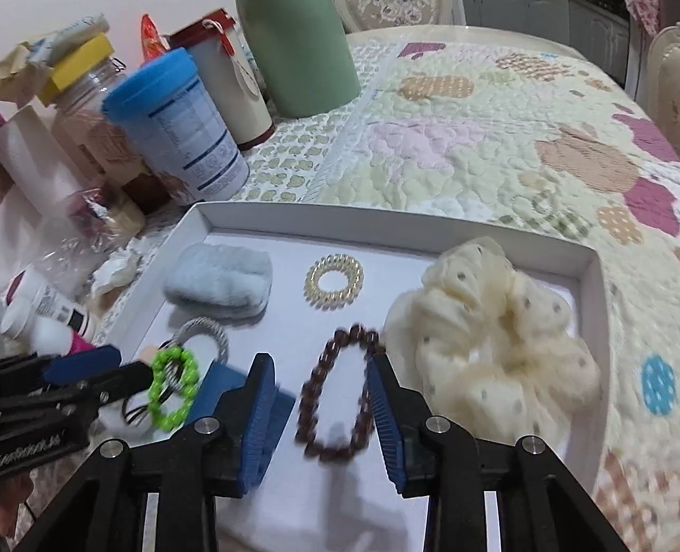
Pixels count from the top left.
Between pixel (132, 345) and pixel (382, 333), the one more in the foreground is pixel (382, 333).
Of pixel (128, 43) and pixel (82, 360), the one nearer the lens is pixel (82, 360).
Of pixel (500, 174) and pixel (386, 139), nearest the camera position is pixel (500, 174).
The range from the camera to pixel (142, 124) is 9.4 in.
A straight line from pixel (128, 43) to pixel (132, 345) would be 22.2 in long.
